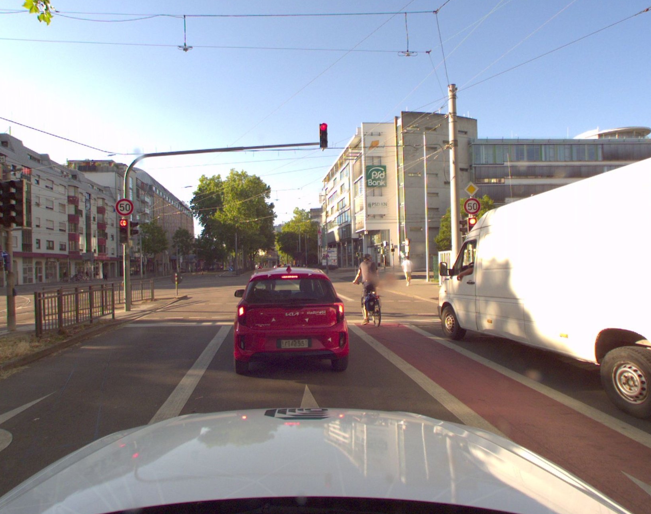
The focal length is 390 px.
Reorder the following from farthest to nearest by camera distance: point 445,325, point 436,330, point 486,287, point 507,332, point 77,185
point 77,185, point 436,330, point 445,325, point 486,287, point 507,332

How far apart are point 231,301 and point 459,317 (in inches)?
405

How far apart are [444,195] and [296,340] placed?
64.0 m

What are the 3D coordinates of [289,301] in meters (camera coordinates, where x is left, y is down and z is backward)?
(0.50, 0.59, -5.18)

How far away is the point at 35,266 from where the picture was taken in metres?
50.6

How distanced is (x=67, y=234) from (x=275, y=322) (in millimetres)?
62620

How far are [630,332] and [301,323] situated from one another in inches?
140

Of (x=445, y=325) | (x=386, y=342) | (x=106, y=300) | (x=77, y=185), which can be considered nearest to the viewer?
(x=386, y=342)

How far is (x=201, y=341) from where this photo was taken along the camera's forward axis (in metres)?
7.43

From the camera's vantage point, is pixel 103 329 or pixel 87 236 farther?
pixel 87 236

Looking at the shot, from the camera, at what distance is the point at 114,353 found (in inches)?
255

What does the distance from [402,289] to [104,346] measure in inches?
640

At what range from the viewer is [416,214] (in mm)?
63586

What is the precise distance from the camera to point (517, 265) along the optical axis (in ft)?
19.6

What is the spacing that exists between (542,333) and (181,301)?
14287mm

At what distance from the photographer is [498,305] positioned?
6.40 metres

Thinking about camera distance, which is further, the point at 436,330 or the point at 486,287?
the point at 436,330

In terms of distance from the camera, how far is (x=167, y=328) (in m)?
9.01

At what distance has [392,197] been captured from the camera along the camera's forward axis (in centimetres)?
6835

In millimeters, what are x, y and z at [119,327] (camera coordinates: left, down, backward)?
(5135, 1736, -9204)

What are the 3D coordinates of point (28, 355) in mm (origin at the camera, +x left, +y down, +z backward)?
(4841, 1584, -5895)

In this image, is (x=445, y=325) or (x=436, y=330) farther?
(x=436, y=330)

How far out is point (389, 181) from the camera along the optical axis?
68.2m
